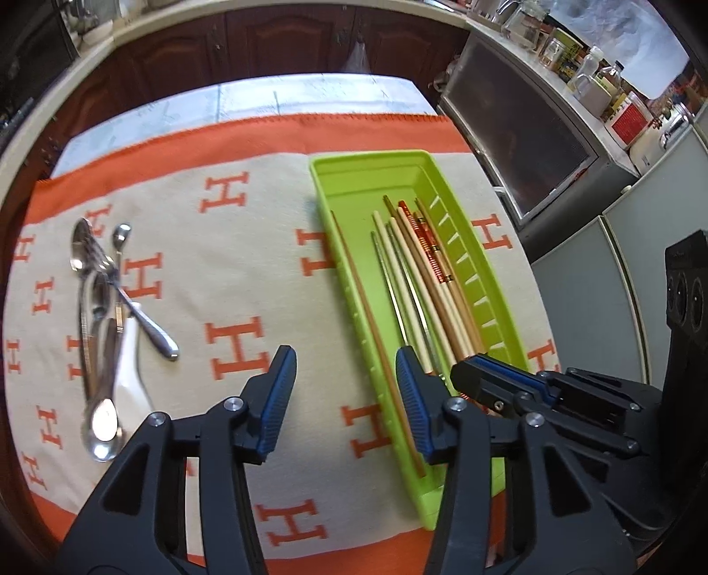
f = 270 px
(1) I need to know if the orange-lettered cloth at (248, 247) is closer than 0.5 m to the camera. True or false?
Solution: true
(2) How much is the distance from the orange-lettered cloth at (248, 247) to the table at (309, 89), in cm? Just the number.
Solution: 28.2
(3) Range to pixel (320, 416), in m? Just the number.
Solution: 0.180
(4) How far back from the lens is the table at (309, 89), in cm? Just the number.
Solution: 33.5
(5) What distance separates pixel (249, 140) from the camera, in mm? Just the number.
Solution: 267
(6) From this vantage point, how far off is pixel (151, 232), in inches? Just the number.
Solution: 8.3
